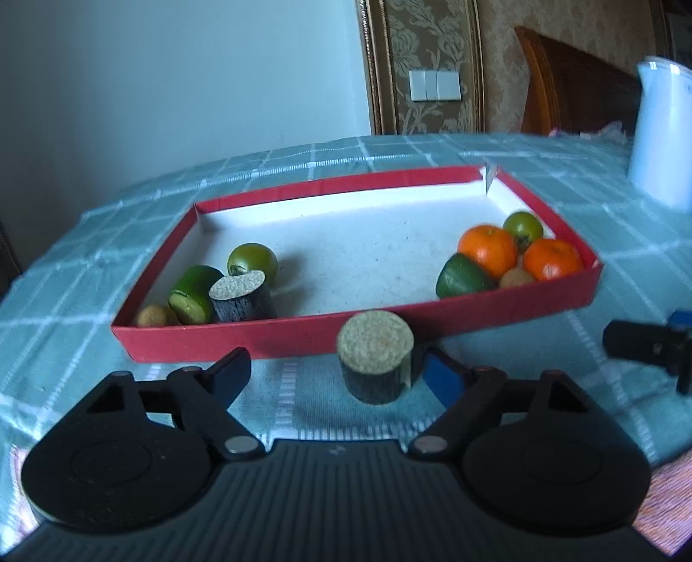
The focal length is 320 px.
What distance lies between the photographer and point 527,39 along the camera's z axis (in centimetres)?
76.0

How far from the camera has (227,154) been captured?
0.80 metres

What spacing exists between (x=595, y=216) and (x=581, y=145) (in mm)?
455

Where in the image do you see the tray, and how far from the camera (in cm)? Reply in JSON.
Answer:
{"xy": [277, 341], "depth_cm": 16.3}

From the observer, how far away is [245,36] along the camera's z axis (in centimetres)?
64.5

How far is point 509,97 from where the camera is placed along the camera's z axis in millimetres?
923

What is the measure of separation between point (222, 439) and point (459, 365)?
8.6 centimetres

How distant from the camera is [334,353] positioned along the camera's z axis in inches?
6.81

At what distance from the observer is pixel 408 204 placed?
31.4 cm

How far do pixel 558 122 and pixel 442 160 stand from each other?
83.9cm

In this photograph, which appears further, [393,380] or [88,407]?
[393,380]

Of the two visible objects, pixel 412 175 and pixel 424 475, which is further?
pixel 412 175

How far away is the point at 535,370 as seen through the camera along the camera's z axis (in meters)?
0.14

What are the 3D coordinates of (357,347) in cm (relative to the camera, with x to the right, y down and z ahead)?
(0.9, 3.2, 13.6)

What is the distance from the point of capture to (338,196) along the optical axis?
315 millimetres

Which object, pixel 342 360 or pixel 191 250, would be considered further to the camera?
pixel 191 250

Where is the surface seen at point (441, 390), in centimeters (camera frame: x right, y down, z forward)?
(4.1, 4.5, 11.4)

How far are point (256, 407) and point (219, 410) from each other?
0.08 metres
